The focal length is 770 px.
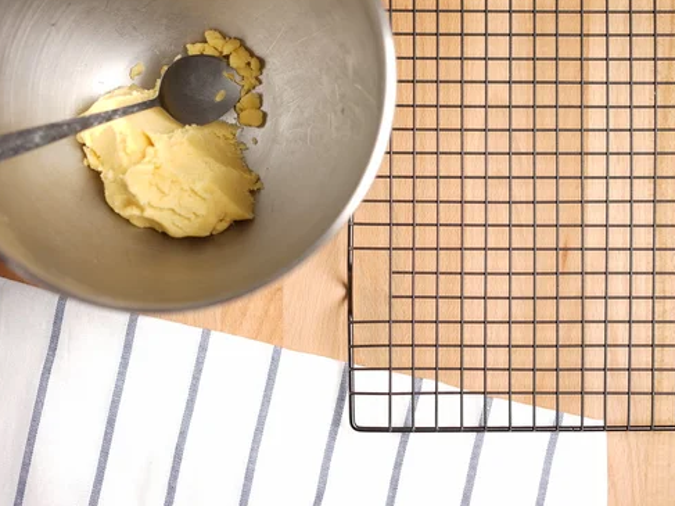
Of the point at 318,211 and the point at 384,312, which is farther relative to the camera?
the point at 384,312

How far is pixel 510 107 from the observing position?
0.73 m

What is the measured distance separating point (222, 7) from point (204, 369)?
0.35 meters

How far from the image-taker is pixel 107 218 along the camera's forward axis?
0.66 meters

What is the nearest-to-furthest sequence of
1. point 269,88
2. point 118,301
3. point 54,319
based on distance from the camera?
1. point 118,301
2. point 269,88
3. point 54,319

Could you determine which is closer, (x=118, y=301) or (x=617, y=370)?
(x=118, y=301)

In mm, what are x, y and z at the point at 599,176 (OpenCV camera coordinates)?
(253, -74, 738)

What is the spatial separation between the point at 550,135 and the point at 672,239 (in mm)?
158

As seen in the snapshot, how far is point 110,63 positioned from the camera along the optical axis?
685 mm

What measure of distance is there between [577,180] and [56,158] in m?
0.48

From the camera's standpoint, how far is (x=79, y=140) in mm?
660

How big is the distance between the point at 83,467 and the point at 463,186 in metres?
0.48

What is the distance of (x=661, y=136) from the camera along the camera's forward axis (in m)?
0.75

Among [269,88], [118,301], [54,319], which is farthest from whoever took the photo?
[54,319]

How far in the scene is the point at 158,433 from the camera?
797 millimetres

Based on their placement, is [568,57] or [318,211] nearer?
[318,211]

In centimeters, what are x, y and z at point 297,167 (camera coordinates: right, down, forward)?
(-3, -7, 66)

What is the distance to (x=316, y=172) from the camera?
2.10 ft

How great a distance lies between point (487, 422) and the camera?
30.4 inches

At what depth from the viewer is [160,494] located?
2.63ft

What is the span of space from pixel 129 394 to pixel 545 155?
1.59 feet

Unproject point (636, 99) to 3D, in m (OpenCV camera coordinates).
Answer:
(0.30, -0.15, 0.75)

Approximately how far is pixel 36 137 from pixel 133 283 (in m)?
0.13
